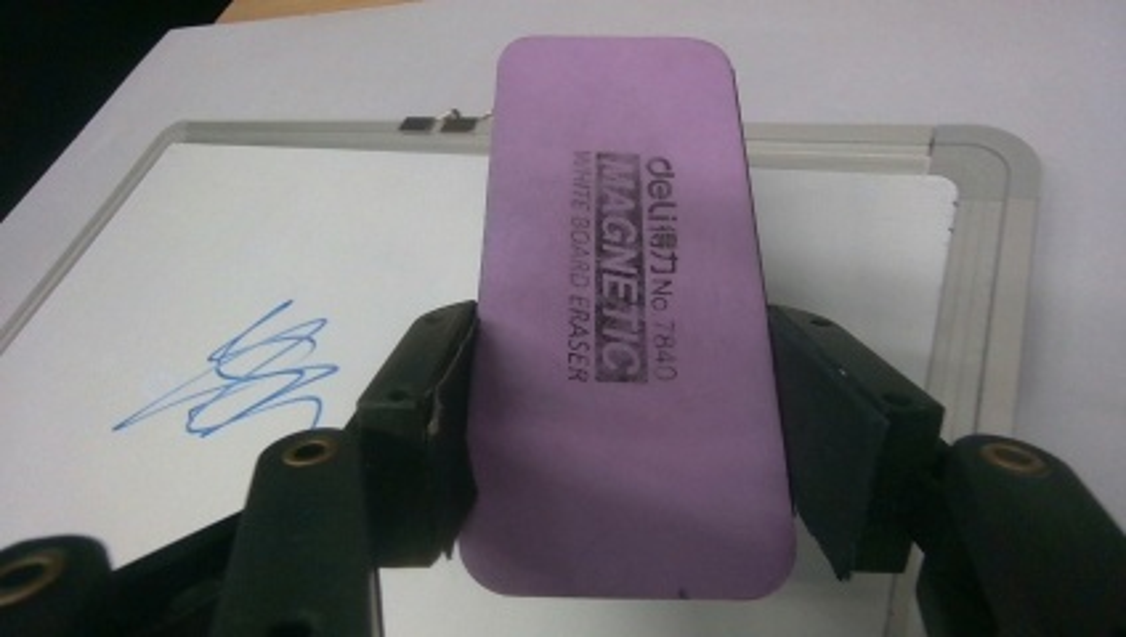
Q1. Edge to edge, how wide is the purple rectangular whiteboard eraser? Round it.
A1. 5 cm.

Q2. Determine whether the purple rectangular whiteboard eraser or the blue scribble is closer to the camera.
A2. The purple rectangular whiteboard eraser.

